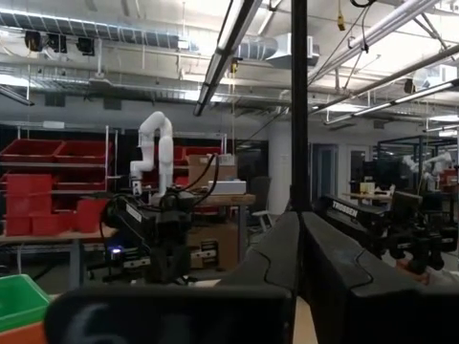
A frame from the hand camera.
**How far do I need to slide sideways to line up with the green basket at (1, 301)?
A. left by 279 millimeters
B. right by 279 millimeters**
A. left by 279 millimeters

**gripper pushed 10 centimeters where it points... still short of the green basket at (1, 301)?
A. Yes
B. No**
A. Yes

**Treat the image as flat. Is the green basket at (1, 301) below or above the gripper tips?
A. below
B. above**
A. below

